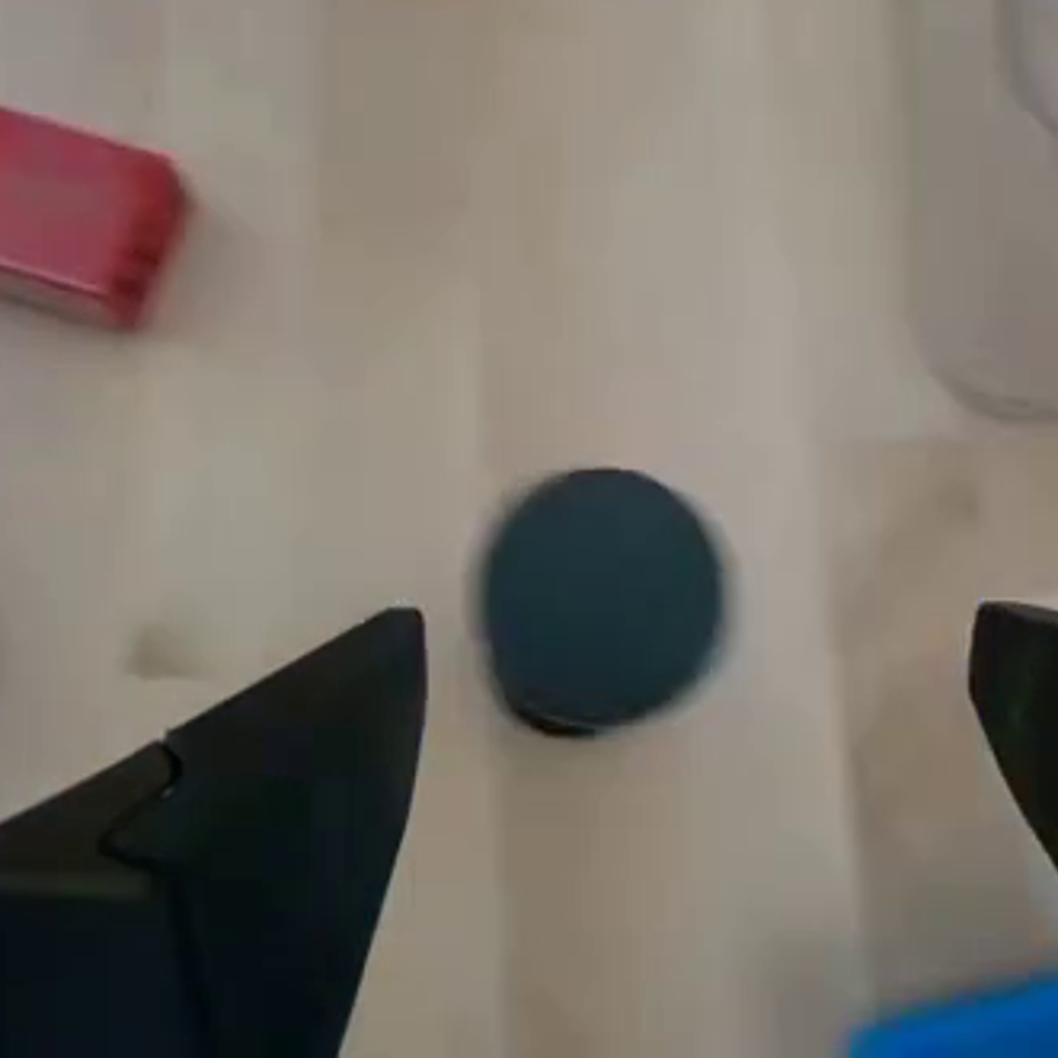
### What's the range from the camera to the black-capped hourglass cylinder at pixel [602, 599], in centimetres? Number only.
18.4

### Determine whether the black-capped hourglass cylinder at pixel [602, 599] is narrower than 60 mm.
yes

